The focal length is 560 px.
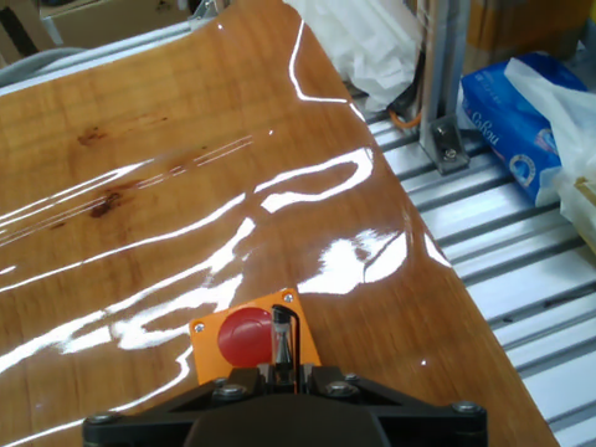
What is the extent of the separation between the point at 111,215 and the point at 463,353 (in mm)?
337

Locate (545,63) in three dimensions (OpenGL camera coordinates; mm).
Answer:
(234, 151, -532)

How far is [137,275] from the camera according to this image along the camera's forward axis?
48.9cm

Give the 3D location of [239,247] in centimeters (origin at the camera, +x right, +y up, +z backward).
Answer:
(-5.2, -2.1, -49.3)

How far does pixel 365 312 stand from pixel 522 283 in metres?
0.125

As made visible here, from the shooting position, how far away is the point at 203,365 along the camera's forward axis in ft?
1.188

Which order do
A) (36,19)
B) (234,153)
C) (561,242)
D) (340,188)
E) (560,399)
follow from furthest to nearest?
1. (36,19)
2. (234,153)
3. (340,188)
4. (561,242)
5. (560,399)

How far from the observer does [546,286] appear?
0.442m

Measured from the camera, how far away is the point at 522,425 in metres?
0.383

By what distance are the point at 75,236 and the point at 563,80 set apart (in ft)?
1.557

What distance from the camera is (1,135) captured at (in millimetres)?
617

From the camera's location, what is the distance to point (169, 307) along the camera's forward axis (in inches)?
18.35

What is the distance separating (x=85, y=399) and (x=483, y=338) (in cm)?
30.4

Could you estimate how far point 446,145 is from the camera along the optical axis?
0.519 m

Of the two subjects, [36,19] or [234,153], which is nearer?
[234,153]

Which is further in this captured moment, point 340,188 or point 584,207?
point 340,188

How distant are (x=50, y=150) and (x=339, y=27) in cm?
32.8

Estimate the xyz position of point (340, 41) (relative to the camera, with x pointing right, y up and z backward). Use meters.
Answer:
(0.043, 0.184, -0.568)

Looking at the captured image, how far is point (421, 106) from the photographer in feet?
1.677

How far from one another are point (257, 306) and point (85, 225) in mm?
233

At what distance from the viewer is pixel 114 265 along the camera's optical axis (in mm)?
498

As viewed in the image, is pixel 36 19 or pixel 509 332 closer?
pixel 509 332

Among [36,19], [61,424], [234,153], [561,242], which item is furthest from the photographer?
[36,19]
